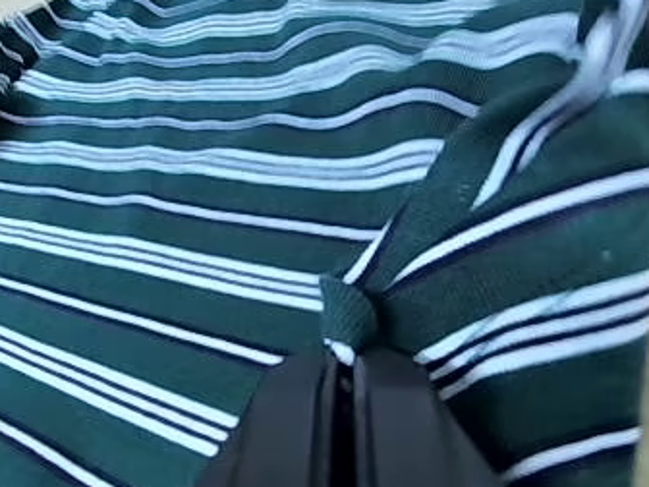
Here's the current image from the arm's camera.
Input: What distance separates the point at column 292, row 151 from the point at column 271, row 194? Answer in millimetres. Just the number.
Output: 14
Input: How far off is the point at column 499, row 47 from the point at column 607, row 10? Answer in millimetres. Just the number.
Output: 24
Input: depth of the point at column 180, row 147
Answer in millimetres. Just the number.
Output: 190
